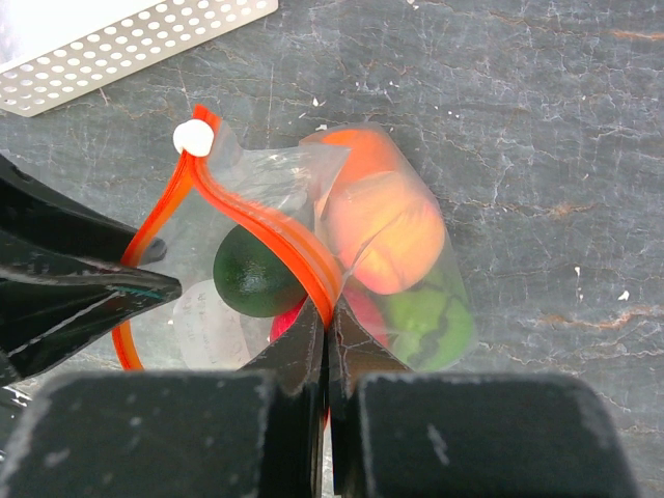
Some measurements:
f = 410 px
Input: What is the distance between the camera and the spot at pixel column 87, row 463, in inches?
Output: 1.2 inches
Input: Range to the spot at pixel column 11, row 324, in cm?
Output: 16.2 centimetres
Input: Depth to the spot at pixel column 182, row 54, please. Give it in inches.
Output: 15.0 inches
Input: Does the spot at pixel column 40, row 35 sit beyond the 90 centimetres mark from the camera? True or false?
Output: False
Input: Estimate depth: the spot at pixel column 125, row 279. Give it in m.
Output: 0.182 metres
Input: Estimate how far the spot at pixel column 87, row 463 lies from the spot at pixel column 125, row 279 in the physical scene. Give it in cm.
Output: 17.0 centimetres
